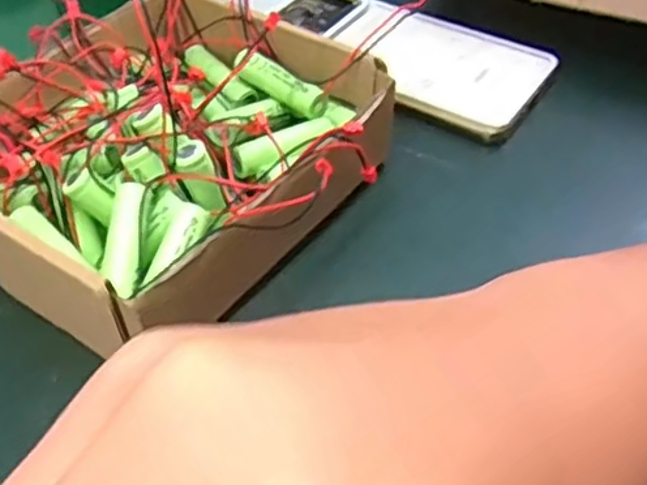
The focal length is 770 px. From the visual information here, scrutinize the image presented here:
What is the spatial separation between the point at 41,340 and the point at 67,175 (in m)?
0.07

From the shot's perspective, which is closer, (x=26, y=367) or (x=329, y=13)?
(x=26, y=367)

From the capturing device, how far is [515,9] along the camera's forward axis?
41.4cm

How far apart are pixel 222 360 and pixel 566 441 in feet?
0.18

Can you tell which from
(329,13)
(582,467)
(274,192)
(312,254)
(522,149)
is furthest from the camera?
(329,13)

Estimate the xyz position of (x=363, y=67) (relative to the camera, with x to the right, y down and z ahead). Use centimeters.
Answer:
(1.8, -7.8, 34.0)

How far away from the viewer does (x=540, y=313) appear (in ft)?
0.47

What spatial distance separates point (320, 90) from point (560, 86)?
13.6cm

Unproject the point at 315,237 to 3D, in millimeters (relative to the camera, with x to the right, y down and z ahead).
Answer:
(-4, -2, 335)

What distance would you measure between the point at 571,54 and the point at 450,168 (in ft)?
0.32

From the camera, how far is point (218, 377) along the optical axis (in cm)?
8.9

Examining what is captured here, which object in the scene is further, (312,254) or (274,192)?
(312,254)

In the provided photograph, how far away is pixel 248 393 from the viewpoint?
0.290ft

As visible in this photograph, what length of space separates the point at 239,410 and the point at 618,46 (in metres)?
0.36

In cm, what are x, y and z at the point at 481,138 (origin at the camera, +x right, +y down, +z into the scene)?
(7.9, -5.2, 38.0)

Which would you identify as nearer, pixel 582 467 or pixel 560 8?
pixel 582 467

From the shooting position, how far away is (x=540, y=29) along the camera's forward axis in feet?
1.34

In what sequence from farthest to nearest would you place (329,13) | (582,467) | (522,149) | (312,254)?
(329,13) → (522,149) → (312,254) → (582,467)

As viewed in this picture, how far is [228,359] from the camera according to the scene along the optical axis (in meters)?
0.09

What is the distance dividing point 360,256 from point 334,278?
0.02 metres

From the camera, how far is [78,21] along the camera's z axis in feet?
1.16

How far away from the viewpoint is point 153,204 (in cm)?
29.8

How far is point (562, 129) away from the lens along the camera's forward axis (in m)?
0.38
